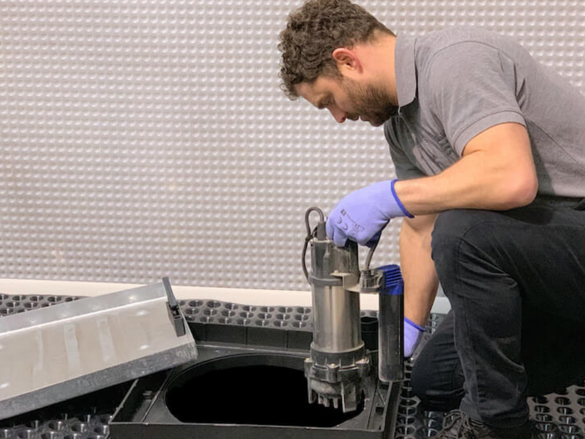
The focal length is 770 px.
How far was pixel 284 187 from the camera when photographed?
229 cm

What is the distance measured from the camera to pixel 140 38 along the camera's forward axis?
2.22 metres

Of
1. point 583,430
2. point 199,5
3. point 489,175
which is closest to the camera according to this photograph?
point 489,175

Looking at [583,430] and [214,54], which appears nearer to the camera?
[583,430]

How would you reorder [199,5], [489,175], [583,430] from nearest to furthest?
[489,175], [583,430], [199,5]

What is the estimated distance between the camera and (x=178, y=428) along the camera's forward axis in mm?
1421

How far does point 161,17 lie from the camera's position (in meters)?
2.20

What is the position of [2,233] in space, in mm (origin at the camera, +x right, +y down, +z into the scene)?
(-909, 45, 2441)

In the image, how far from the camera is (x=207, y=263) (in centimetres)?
239

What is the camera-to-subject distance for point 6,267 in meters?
2.47

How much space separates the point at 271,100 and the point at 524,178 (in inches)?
43.9

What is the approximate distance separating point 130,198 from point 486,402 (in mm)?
1372

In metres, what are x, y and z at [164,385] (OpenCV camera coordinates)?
(-0.27, 0.35, 1.64)

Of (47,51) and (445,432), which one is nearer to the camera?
(445,432)

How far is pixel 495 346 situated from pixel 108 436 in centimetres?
78

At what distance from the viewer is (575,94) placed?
1.43 metres

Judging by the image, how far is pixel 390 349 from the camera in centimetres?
145

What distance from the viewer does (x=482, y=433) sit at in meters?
1.37

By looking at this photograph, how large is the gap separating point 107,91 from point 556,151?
1.39 meters

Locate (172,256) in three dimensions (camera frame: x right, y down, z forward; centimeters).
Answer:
(-37, 11, 239)

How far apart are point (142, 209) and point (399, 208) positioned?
118 centimetres

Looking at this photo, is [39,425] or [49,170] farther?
[49,170]

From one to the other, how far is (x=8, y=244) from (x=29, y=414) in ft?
3.12
